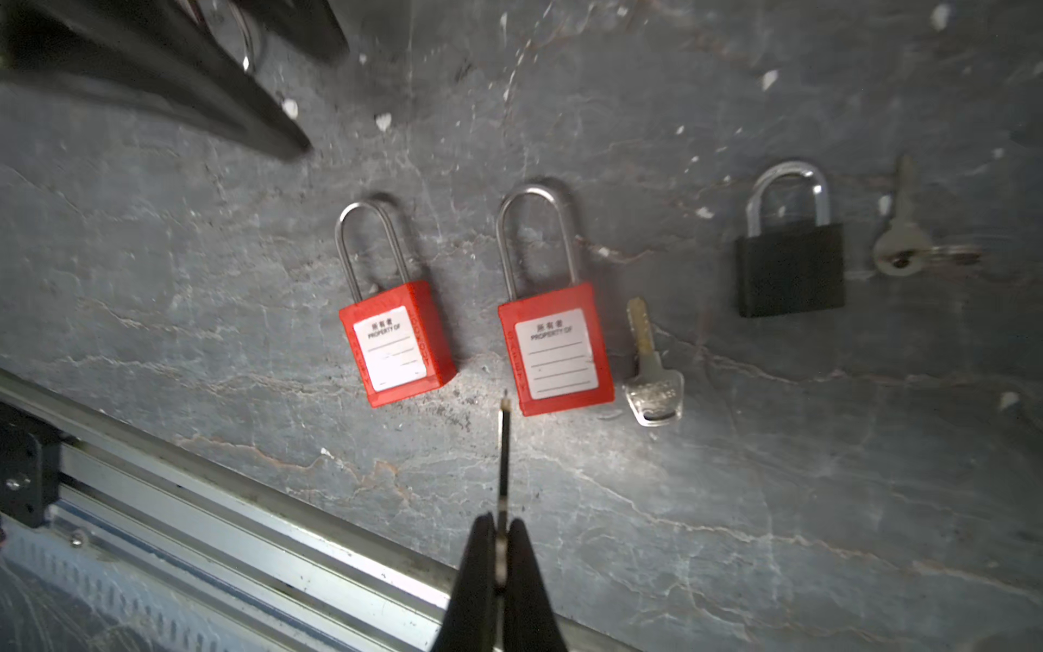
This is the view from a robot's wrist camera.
To widen the gap between the silver key at (653,390) and the red plastic padlock at (393,324) by nudging only the red plastic padlock at (393,324), which side of the red plastic padlock at (393,324) do you touch, right or left, in the camera's view?
right
Which direction, left or right as seen by the camera, moves the small dark padlock at (791,261) horizontally farther from the red plastic padlock at (393,324)?
right
Which of the small dark padlock at (791,261) or the silver key at (653,390) leaves more empty space between itself and the bottom of the image?
the small dark padlock
Would a gripper starting at the left edge of the image have more or less risk of hitting the small dark padlock at (791,261) than one at the right edge?
less
